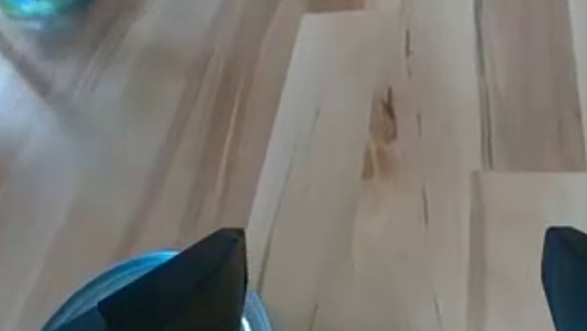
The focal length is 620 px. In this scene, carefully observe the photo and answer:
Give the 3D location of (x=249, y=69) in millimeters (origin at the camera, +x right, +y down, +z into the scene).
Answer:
(-21, -48, 312)

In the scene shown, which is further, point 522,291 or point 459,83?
point 459,83

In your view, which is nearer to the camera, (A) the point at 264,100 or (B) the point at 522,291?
(B) the point at 522,291

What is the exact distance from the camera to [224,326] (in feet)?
0.307

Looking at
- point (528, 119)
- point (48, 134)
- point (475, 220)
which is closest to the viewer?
point (475, 220)

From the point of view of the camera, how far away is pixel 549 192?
22.7cm

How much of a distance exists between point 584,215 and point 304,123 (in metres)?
0.124

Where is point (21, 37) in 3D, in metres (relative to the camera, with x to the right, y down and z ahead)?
(-0.161, -0.077, 0.382)

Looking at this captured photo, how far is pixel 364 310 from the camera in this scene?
22.0cm

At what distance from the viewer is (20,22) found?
393mm

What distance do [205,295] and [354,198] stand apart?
0.553ft

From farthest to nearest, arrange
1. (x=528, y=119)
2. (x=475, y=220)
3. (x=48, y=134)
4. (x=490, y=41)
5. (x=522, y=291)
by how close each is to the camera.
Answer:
(x=48, y=134), (x=490, y=41), (x=528, y=119), (x=475, y=220), (x=522, y=291)

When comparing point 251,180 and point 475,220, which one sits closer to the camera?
point 475,220

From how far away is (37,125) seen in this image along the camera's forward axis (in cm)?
32.8

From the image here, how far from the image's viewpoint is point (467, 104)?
0.860 feet

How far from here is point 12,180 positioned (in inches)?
12.12

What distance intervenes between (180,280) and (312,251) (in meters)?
0.159

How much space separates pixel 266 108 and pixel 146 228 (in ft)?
0.252

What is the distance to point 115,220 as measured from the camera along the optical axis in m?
0.275

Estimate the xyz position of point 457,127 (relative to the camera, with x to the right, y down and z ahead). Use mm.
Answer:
(69, -16, 256)

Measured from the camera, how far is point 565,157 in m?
0.233

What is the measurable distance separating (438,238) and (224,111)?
0.404 ft

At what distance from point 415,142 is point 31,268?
6.71 inches
